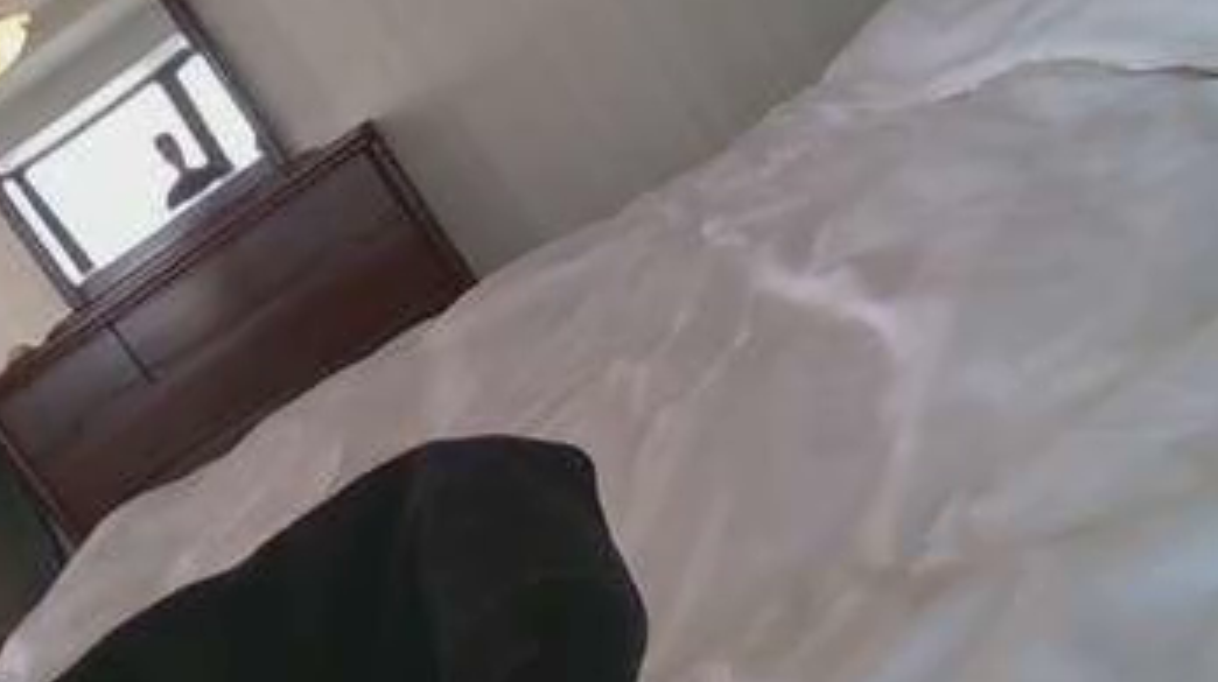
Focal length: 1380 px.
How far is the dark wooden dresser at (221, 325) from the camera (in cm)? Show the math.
Real size ≈ 112.5 cm
Edges: (15, 459), (417, 198)
Apparent size = √((417 − 15)² + (459 − 198)²) = 479 px
Distance from the camera = focal length × real size ÷ apparent size = 1380 × 112.5 ÷ 479 = 324.1 cm
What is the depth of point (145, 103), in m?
3.500
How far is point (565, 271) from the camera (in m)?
1.467
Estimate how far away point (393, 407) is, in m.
1.291
